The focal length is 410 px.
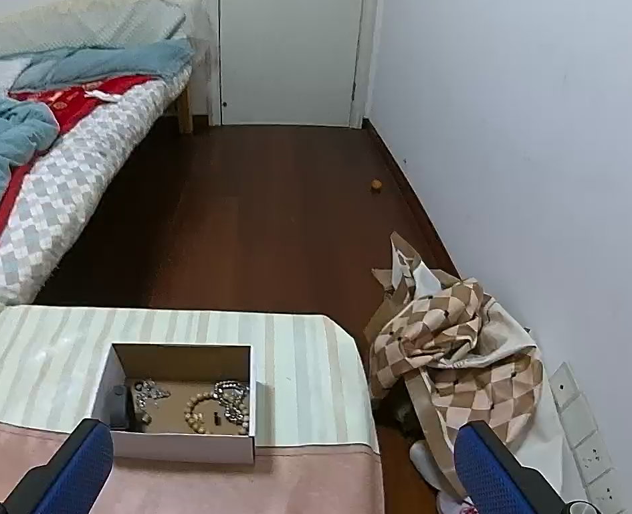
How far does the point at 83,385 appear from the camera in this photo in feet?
1.532

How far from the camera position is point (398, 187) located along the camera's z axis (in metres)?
1.939

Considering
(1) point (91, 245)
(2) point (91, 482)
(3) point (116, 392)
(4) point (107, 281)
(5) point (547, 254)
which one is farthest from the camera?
(1) point (91, 245)

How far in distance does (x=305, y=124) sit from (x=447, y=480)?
7.220 ft

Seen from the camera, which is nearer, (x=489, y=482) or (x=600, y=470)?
(x=489, y=482)

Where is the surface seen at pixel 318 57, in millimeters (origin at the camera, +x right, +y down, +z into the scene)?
(34, -1167, 2220)

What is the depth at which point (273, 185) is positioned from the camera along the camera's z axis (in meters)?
1.841

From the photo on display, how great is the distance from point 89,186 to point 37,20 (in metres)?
1.789

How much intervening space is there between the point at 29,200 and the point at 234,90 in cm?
177.0

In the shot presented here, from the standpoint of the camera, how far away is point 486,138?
1.121 metres

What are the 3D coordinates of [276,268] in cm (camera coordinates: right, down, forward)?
(-13.2, 3.9, 138.8)

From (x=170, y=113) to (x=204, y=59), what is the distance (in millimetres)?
449

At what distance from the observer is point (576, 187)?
0.743m

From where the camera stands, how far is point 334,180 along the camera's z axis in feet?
6.347

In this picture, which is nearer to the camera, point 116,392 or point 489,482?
point 489,482

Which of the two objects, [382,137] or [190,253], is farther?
[382,137]

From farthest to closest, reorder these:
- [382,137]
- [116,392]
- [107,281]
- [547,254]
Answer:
[382,137] → [107,281] → [547,254] → [116,392]

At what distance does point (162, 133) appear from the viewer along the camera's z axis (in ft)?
7.456

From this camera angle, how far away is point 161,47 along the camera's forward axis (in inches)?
68.04

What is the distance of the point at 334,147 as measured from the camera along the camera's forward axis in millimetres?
2248

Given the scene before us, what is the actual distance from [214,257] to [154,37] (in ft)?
4.503

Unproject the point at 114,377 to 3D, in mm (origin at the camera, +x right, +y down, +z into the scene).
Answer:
(-245, 143, 443)

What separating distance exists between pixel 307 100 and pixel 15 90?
1.684m
